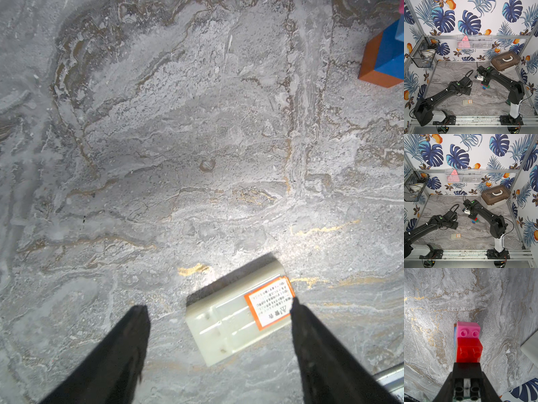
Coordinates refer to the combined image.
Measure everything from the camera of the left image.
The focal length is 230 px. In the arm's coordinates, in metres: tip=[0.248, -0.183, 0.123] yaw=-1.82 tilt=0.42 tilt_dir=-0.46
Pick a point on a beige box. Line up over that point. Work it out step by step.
Beige box: at (223, 329)
Spot straight below the gripper: (210, 241)
Error right in the image ≈ 0.011 m
Error up in the image ≈ -0.069 m
Image right, in the arm's axes = (cos(yaw), sin(yaw)) = (cos(-1.82), sin(-1.82)) = (-0.247, -0.969)
Image up, in the arm's axes = (-sin(yaw), cos(yaw)) = (0.969, -0.247)
Move = error right × image right + error up × image up = 0.011 × (-0.247, -0.969) + (-0.069) × (0.969, -0.247) = (-0.070, 0.006) m
New position = tip + move = (0.248, -0.183) + (-0.070, 0.006) = (0.178, -0.177) m
Distance to move = √((-0.070)² + 0.006²) = 0.070 m
Lined up to begin with (within 0.02 m)? 0.070 ≥ 0.02, so no
